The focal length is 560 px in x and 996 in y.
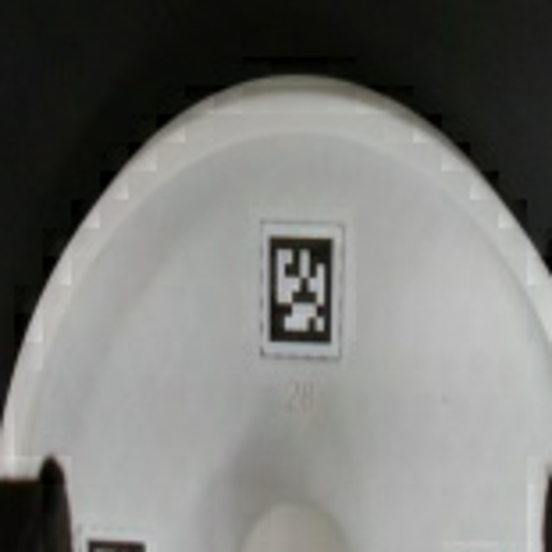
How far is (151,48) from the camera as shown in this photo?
0.174 m

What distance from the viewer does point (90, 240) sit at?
0.562ft

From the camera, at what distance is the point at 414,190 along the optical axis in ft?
0.574

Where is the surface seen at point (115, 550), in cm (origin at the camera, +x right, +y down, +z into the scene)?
(-5.7, 5.5, 20.5)

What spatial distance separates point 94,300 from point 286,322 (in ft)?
0.205

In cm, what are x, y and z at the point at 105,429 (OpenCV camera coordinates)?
(-5.9, 3.0, 19.6)

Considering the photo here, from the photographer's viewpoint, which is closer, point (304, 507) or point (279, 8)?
point (279, 8)

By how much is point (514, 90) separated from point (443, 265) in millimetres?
37

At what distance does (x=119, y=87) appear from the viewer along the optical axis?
0.579ft

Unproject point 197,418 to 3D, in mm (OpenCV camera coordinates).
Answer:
(-27, 27, 193)

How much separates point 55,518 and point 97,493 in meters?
0.124

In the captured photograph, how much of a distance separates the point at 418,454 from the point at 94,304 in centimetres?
11.1

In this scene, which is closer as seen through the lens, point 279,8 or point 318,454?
point 279,8

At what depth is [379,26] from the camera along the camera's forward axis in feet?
0.553

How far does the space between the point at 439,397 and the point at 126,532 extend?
11.2 cm

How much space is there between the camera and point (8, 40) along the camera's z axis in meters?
0.176

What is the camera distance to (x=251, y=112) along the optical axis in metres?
0.167

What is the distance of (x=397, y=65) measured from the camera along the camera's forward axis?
0.560 ft

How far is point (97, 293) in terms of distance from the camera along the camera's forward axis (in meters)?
0.183

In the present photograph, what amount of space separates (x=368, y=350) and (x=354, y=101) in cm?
4.9
